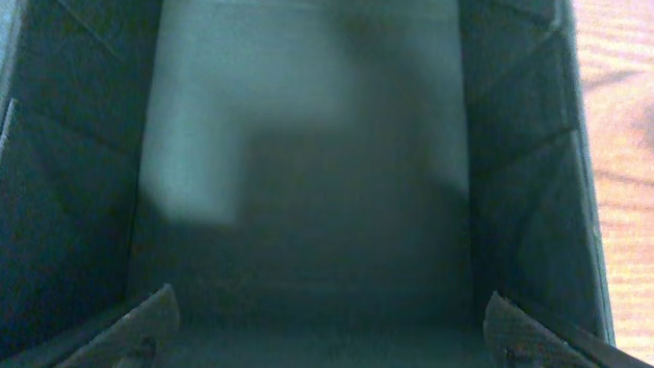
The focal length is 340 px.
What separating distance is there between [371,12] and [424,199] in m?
0.114

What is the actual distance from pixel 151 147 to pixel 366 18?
0.461 ft

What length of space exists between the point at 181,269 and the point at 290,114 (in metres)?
0.097

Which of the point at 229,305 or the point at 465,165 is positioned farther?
the point at 465,165

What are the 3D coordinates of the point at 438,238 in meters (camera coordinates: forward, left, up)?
(0.176, -0.058, -0.029)

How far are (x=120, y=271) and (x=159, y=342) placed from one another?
0.283ft

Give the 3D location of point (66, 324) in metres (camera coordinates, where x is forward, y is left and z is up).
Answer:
(0.122, 0.095, -0.051)

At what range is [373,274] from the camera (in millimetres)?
171

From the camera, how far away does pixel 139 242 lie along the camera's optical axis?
6.51 inches

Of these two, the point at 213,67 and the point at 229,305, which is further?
the point at 213,67

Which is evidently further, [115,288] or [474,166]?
[474,166]

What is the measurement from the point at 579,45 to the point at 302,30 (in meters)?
0.173

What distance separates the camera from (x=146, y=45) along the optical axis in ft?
0.567

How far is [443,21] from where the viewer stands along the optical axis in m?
0.200

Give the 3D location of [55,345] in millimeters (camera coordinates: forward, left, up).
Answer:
(61, 49, -29)

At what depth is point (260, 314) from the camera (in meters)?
0.163

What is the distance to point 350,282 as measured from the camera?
169mm

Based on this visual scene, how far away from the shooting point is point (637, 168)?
19.5 cm

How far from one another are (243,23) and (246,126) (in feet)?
0.205

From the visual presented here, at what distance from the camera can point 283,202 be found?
0.174 m

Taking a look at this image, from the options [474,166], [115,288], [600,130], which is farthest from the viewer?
[600,130]

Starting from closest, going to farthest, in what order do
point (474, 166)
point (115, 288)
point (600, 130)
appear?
point (115, 288) → point (474, 166) → point (600, 130)

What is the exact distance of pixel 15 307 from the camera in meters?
0.102
